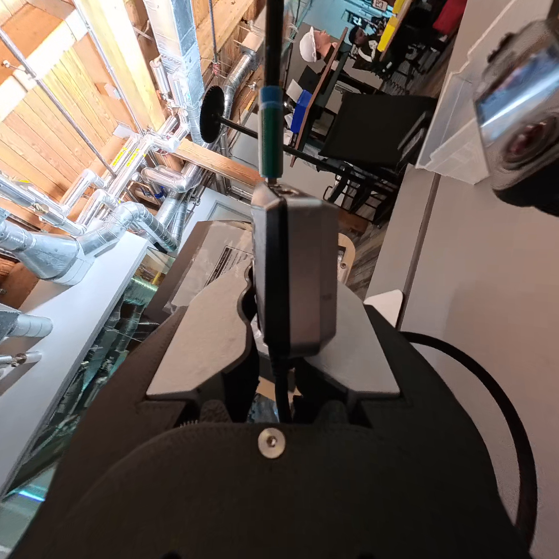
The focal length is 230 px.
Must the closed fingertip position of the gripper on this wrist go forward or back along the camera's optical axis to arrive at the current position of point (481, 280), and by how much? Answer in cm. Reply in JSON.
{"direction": "forward", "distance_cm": 16.6}

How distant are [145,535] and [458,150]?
0.48 metres

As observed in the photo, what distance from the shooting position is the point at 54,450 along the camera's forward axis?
11.092 ft

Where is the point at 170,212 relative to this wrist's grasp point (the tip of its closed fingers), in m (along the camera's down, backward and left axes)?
(-0.968, -3.296, 1.603)

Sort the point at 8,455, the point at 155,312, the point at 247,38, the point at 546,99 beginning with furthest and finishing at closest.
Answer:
the point at 247,38 > the point at 8,455 > the point at 155,312 > the point at 546,99

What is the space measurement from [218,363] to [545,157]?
0.386 ft

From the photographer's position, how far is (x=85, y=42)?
208.6 cm

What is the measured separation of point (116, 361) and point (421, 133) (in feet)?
15.62

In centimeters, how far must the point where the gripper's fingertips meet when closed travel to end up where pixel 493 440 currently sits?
27.4

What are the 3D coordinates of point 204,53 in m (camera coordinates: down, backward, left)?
(-3.322, -3.451, 1.099)

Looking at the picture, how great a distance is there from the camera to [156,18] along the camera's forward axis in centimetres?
209.3

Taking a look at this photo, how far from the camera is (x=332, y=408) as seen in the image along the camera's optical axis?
0.194ft

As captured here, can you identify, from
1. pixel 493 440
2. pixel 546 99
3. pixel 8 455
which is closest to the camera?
pixel 546 99

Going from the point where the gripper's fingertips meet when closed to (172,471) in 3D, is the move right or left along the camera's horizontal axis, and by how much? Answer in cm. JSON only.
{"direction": "left", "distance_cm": 2.0}

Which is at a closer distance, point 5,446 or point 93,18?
point 93,18

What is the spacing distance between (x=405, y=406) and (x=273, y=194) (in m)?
0.07

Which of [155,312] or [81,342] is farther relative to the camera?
[81,342]

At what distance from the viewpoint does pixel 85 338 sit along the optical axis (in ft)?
7.90

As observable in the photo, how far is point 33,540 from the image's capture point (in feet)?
0.13

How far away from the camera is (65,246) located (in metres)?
2.19

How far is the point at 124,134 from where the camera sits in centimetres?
294.7

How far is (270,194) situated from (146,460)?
7.0 centimetres

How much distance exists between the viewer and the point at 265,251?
62mm

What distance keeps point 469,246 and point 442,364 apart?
7.17 inches

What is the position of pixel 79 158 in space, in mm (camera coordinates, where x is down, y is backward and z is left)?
(-1361, -2638, 2255)

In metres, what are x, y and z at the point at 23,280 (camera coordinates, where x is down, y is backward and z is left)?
(0.011, -2.442, 2.669)

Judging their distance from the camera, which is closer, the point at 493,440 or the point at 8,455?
the point at 493,440
